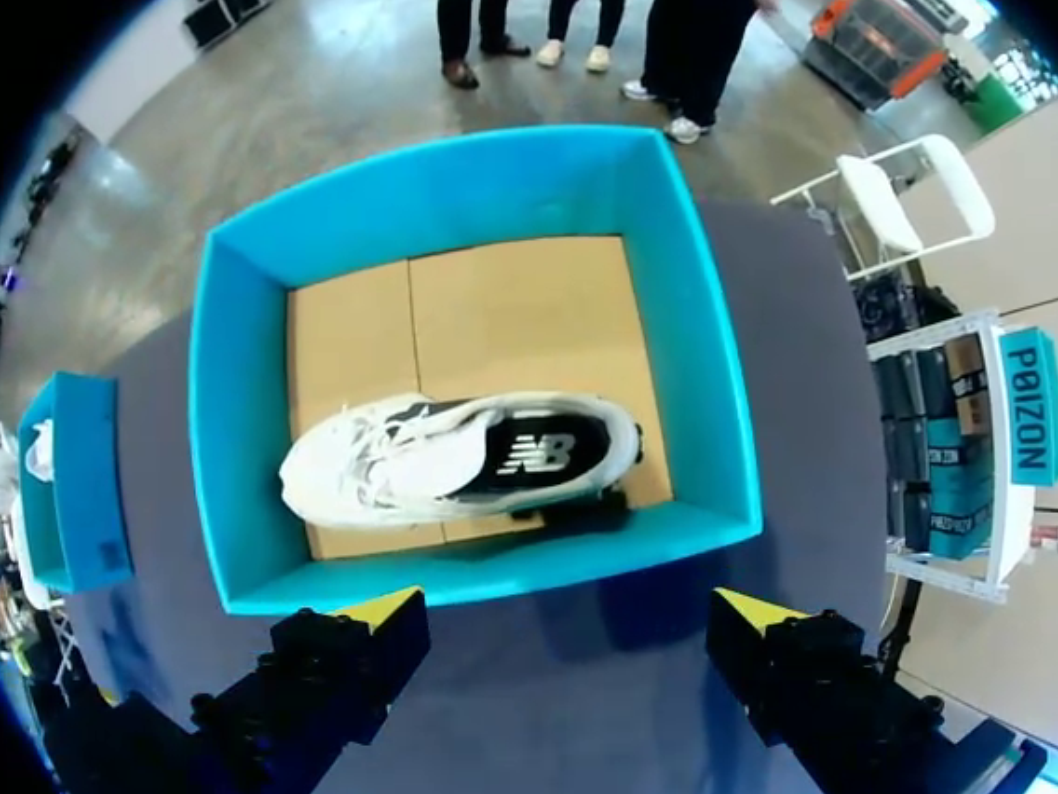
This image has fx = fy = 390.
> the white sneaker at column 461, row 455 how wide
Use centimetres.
7.2cm
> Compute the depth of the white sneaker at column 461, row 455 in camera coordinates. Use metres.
0.220m
